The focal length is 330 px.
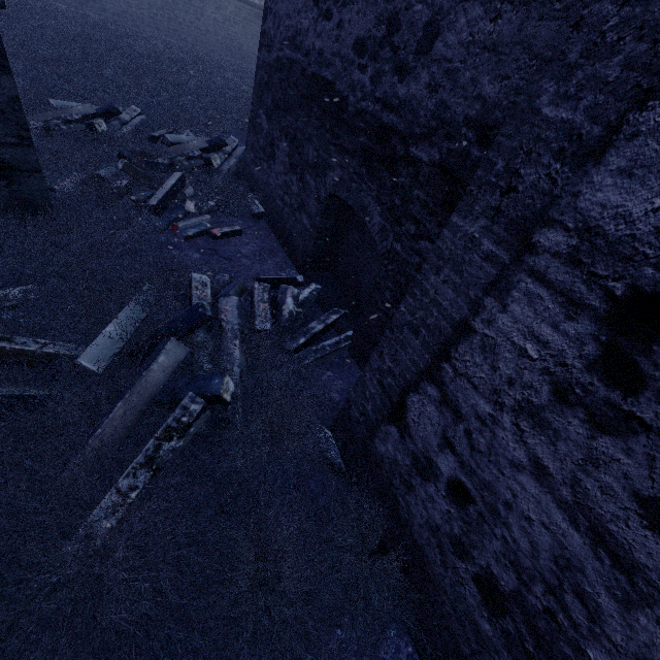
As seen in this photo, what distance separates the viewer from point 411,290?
2.03 metres

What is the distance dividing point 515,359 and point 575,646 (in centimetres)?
119

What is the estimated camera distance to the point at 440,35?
2.54m

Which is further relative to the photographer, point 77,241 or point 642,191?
point 77,241

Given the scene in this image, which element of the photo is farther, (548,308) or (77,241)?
(77,241)

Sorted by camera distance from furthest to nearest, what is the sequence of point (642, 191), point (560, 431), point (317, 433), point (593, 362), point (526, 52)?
point (317, 433) → point (526, 52) → point (560, 431) → point (593, 362) → point (642, 191)

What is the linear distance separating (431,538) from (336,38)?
190 inches

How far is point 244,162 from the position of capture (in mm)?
6742

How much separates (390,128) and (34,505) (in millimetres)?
3938

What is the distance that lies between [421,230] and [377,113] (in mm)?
1315

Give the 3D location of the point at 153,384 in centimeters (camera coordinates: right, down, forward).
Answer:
(-135, 41, 252)

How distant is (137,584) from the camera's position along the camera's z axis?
1811 millimetres

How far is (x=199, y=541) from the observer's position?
2166 millimetres

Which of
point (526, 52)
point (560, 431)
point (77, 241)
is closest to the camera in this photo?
point (560, 431)

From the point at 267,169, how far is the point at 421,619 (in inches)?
242

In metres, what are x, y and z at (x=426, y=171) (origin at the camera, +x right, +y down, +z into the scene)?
(0.82, -1.35, 2.81)

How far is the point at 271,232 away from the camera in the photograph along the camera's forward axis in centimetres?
587

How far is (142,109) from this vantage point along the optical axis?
7672mm

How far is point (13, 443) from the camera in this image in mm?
2008

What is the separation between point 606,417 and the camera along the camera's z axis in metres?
1.21

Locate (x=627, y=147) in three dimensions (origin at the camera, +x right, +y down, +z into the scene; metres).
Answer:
(1.00, -0.61, 1.11)

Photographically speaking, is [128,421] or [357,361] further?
[357,361]

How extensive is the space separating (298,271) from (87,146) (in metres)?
4.05
